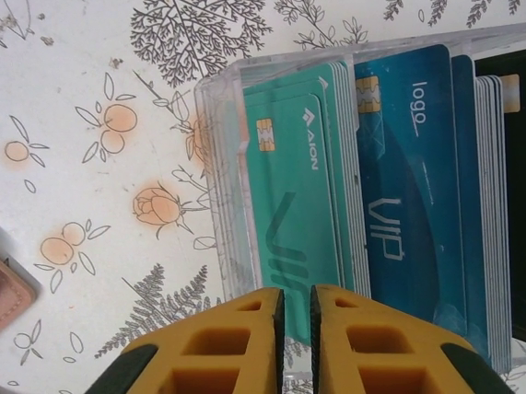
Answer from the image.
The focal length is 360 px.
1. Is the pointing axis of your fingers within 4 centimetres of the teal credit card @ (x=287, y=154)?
yes
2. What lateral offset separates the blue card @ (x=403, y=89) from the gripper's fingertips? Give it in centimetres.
right 3.1
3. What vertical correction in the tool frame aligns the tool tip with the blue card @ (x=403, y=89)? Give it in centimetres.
up 4.7
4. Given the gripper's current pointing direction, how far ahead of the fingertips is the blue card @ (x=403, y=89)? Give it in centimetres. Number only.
3.6
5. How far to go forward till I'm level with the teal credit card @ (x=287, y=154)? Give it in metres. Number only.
0.040
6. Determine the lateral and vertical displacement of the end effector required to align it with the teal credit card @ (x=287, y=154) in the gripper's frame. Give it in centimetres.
left 0.3 and up 2.5
